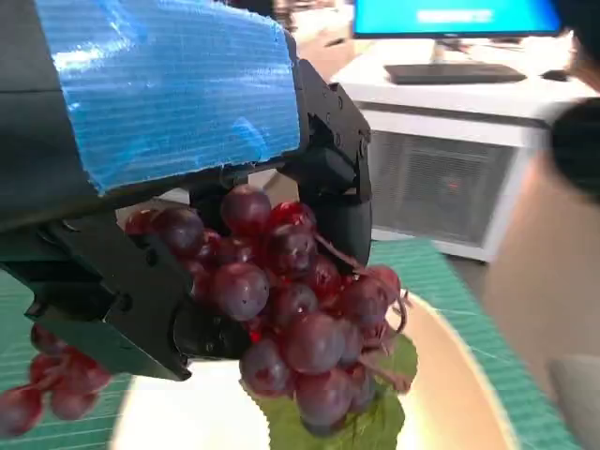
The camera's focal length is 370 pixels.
- Estimate the real-world distance between the blue screen @ column 456, row 16 and the spot at column 91, row 414. Answer in centimeters. Format: JSON
- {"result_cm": 131.7}
- Tell me the distance from the viewpoint to the blue screen @ column 456, row 16. Answer in centimeters. Format: JSON
- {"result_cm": 111.5}
- Tell me the distance between the camera and the spot at column 91, row 414. Answer in centimeters. Format: JSON
- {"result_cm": 28.1}
- Is the spot at column 516, row 242 more distant from the camera than 320 centimeters? Format: JSON
- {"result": false}
- From this vantage point, how far off is the spot at column 260, row 421 (centimeters)? Format: JSON
- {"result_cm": 27.5}
- Is the spot at column 459, row 61 in excess of 80 centimeters from the lens? Format: JSON
- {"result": true}
- Tell me the distance between the spot at column 516, row 242 and the spot at column 514, row 183. Answer in centimeters. Format: JSON
- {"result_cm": 46.1}
